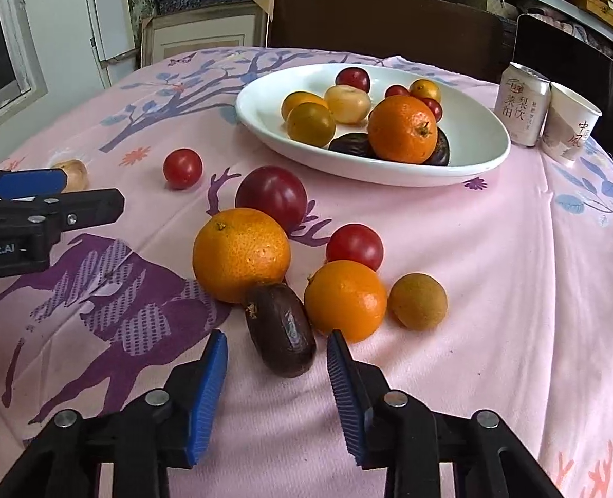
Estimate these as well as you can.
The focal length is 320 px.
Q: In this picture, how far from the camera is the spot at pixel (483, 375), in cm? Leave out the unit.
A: 12.8
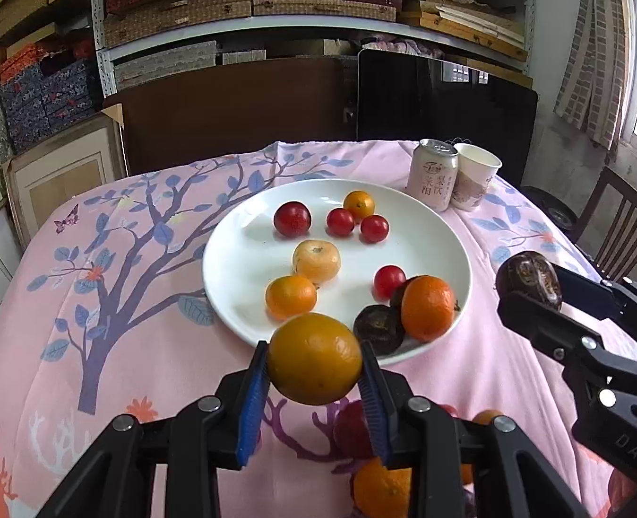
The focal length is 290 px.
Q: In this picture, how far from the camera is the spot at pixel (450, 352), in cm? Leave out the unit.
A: 22.2
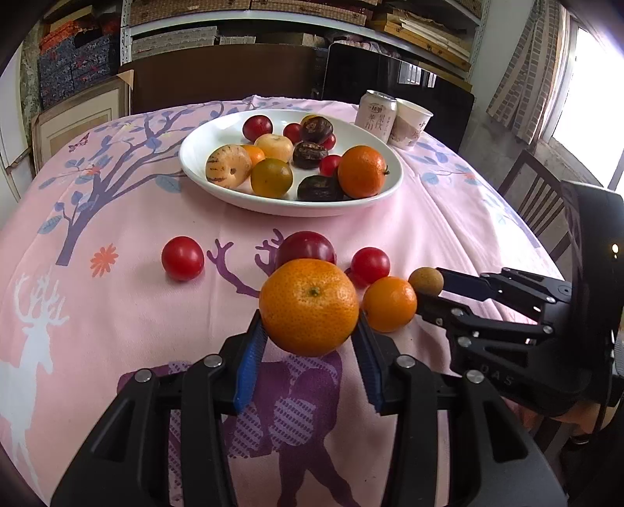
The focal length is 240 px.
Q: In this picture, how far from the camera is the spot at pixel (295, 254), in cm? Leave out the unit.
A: 14.4
